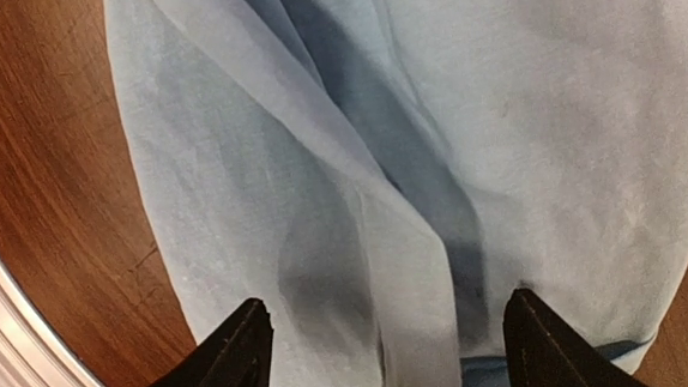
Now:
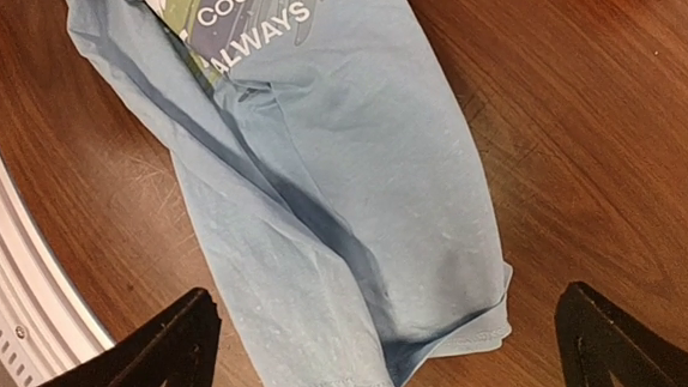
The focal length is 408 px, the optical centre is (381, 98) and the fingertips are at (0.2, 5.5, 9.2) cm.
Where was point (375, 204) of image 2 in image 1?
[522, 120]
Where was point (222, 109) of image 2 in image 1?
out of view
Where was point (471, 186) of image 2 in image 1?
out of view
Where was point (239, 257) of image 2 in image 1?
[194, 161]
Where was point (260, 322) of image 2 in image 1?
[220, 290]
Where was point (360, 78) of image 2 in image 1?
out of view
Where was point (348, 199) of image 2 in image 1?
[467, 95]
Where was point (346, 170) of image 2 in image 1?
[480, 31]
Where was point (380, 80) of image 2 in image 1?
out of view
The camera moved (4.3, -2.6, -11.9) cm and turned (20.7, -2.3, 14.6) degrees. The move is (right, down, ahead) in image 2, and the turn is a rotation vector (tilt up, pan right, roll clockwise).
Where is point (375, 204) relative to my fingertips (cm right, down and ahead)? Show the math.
Same point in image 1: (522, 120)
Lens distortion: small
With the camera's turn undone = (522, 120) rotated by (-20.7, 2.3, -14.6) degrees = (573, 234)
Parallax in x = 573 - 375 = 198 px
Pixels from centre = 573 - 381 = 192 px
Depth = (focal length * move right - pixels from centre * move ahead) / parallax = (408 * 4.3 - 192 * (-11.9)) / 198 = (1754.4 - (-2284.8)) / 198 = 4039.2 / 198 = 20.4 cm
Right of the camera = (x - centre x) * depth / focal length = (375 - 381) * 20.4 / 408 = -0.3 cm
Down from the camera = (y - centre y) * depth / focal length = (204 - 98) * 20.4 / 408 = 5.3 cm
Offset = (right, down, depth) - fingertips = (-0.3, 5.3, 20.4) - (0.2, 5.5, 9.2) = (-0.5, -0.2, 11.2) cm
Would closing now pinch that exact spot? no
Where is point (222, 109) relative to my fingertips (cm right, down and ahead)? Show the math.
Same point in image 1: out of view, so can't triangulate
Depth ≈ 22.9 cm
Right of the camera ≈ -9.4 cm
Down from the camera ≈ 0.7 cm
Offset = (right, down, depth) - fingertips = (-9.4, 0.7, 22.9) - (0.2, 5.5, 9.2) = (-9.6, -4.8, 13.7) cm
Would closing now pinch that exact spot? no
